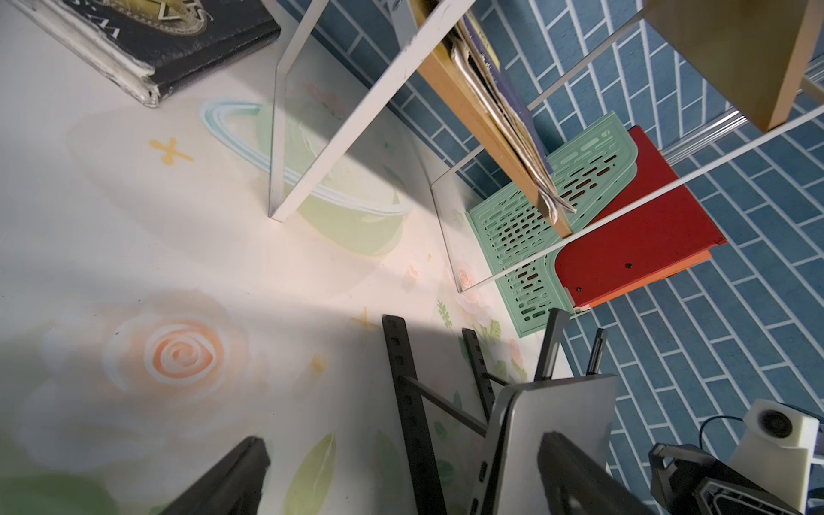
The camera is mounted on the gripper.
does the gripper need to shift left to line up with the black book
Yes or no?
yes
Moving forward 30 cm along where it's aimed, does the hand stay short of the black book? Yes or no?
no
